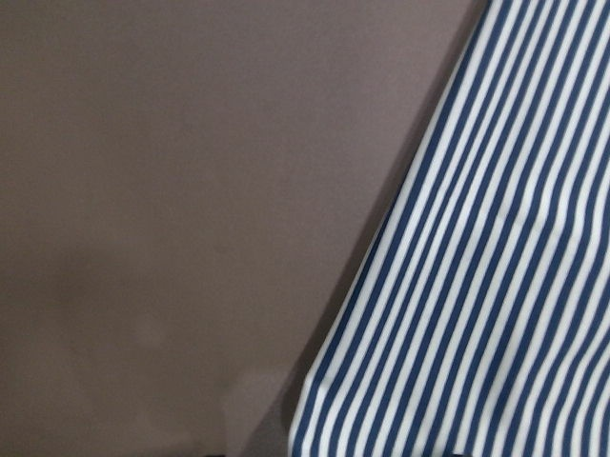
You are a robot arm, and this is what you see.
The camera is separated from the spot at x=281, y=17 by 0.152m.
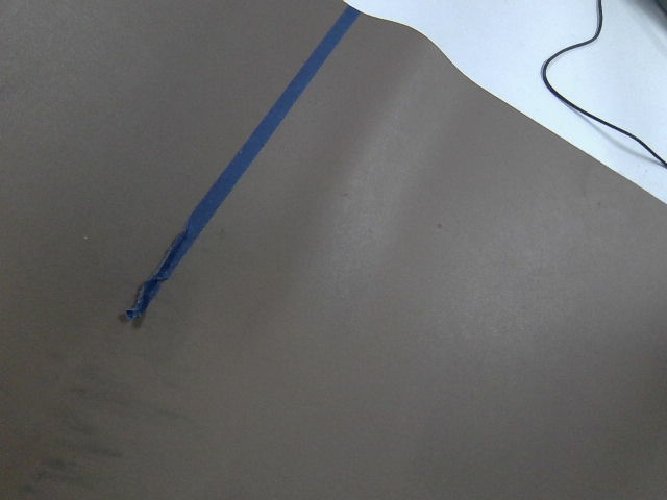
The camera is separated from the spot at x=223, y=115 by 0.288m.
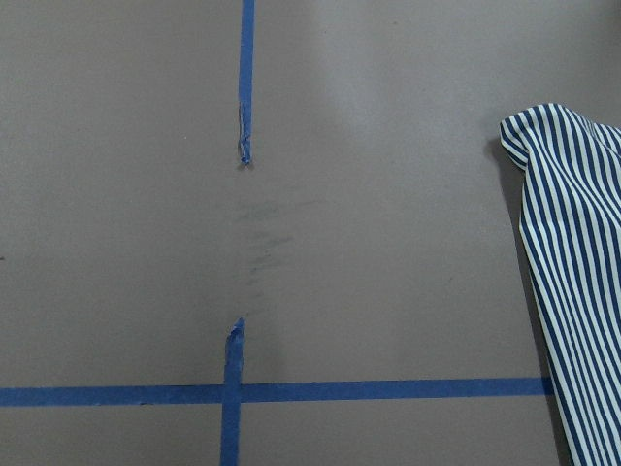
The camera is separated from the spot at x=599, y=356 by 0.267m.
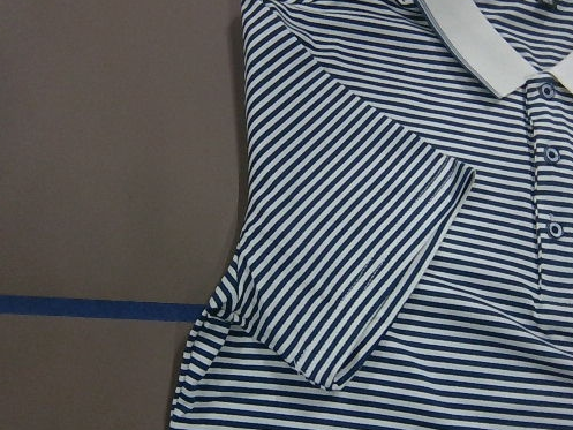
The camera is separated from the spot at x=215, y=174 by 0.327m.
